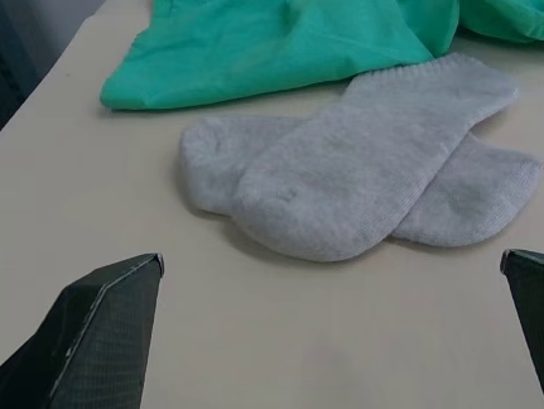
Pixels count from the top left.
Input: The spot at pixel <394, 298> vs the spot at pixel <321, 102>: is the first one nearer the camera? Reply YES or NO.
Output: YES
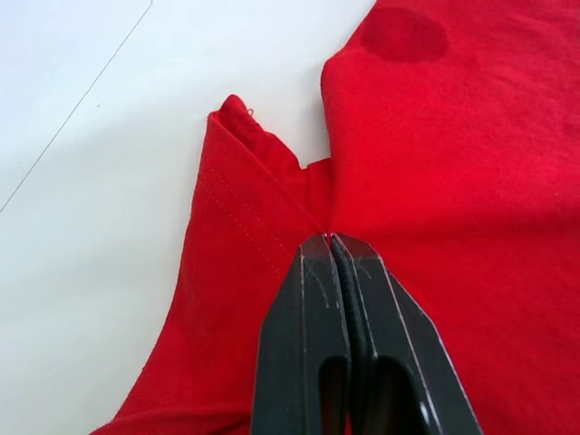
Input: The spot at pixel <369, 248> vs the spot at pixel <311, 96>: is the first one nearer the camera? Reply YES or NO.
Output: YES
